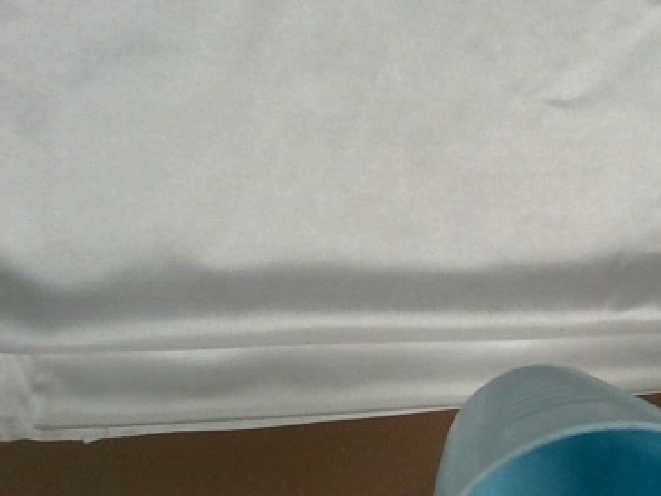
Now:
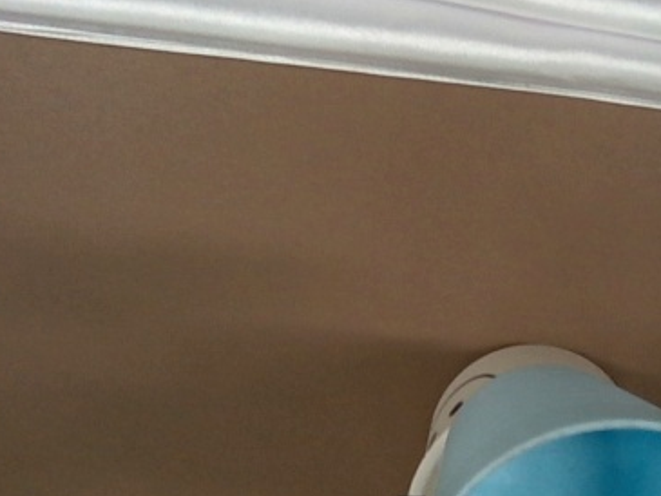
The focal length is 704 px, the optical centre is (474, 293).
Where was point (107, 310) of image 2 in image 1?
out of view
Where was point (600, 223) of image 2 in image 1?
out of view
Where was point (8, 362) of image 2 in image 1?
out of view
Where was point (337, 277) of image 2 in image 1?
out of view
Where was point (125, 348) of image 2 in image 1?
out of view
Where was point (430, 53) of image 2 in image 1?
out of view
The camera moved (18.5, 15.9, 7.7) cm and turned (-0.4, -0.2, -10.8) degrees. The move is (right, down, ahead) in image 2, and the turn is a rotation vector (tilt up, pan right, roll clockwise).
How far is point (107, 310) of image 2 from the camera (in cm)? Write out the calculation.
In image 1: out of view, so can't triangulate
Depth by eye ≈ 29.4 cm
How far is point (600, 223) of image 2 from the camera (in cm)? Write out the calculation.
In image 1: out of view, so can't triangulate
Depth by eye ≈ 28.9 cm
